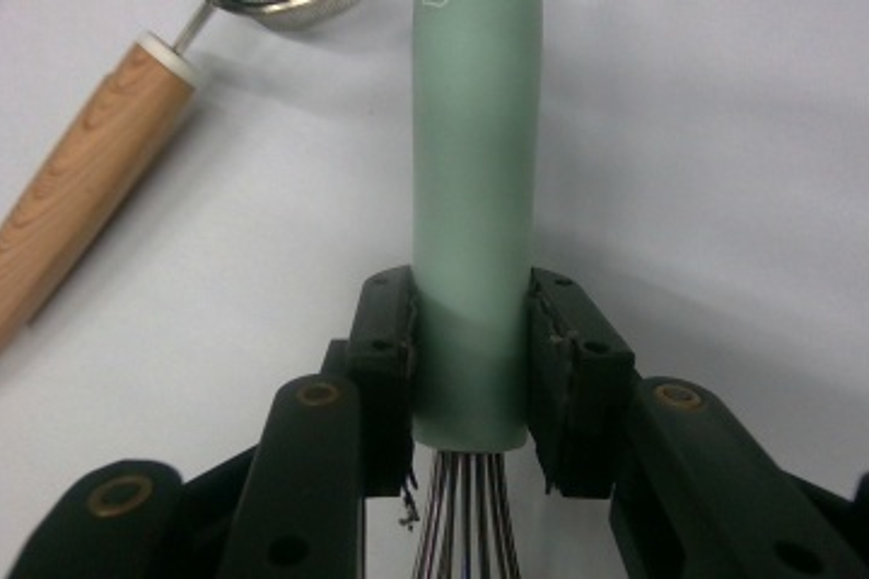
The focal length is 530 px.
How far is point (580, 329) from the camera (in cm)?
8.0
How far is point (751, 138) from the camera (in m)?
0.134
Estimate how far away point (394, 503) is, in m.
0.120
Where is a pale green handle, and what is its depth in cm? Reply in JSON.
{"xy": [476, 34], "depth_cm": 8.3}
